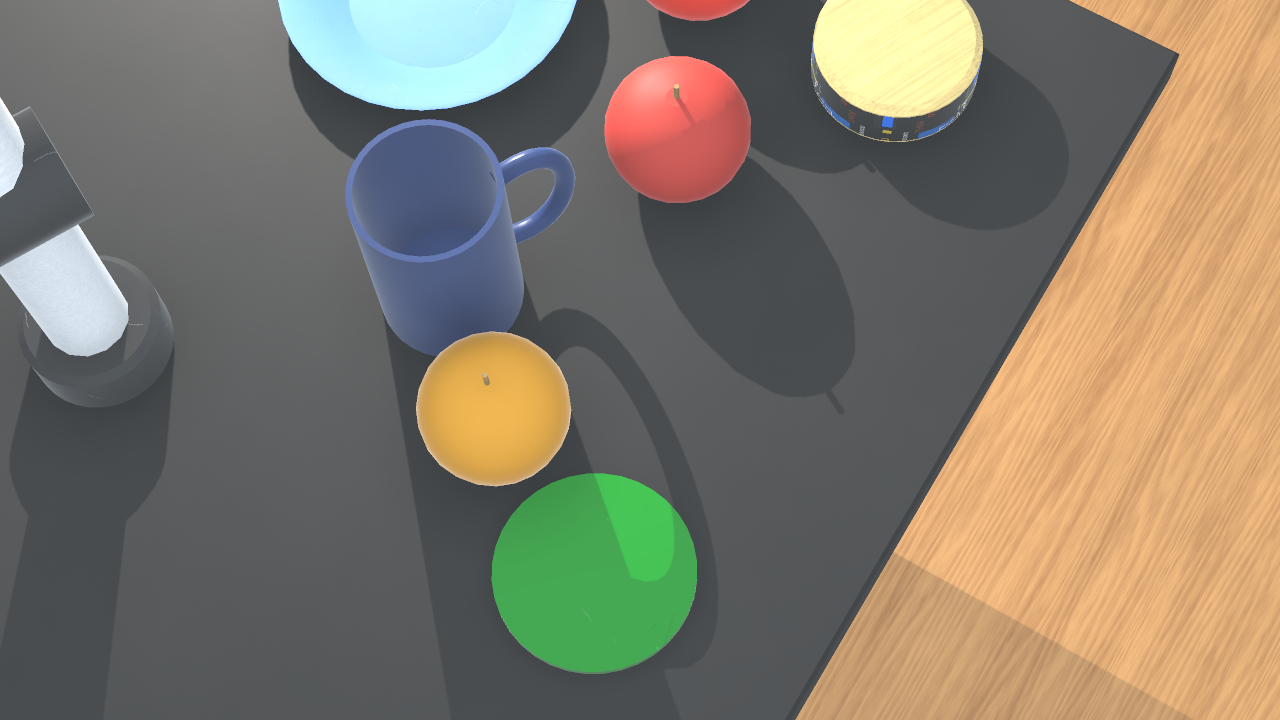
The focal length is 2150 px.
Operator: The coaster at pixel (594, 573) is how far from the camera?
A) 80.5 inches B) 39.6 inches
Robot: B
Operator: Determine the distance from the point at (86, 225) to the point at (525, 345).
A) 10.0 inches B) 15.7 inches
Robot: A
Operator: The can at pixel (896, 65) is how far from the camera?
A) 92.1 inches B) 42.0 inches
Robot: B
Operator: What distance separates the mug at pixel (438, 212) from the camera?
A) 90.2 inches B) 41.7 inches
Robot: B
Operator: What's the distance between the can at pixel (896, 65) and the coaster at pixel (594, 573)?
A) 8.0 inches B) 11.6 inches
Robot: B
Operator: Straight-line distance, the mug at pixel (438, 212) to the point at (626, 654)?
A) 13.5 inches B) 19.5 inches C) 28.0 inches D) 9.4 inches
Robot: D
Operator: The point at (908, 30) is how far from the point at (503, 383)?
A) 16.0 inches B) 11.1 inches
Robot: B
